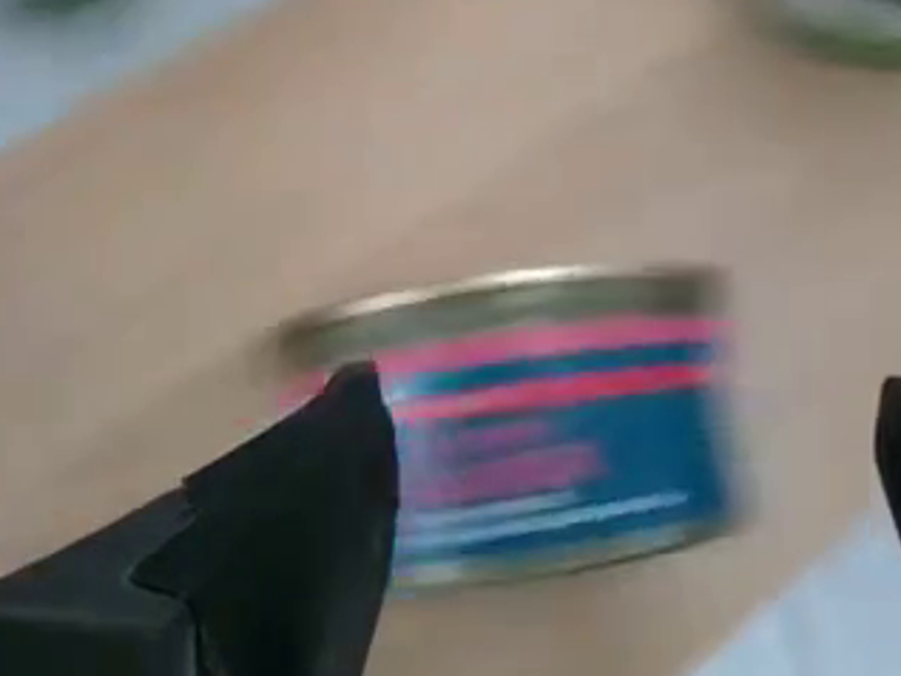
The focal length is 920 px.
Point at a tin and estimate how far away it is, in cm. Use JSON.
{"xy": [547, 458], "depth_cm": 16.7}
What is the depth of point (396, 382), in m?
0.17
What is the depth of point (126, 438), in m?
0.21
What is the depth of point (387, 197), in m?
0.23
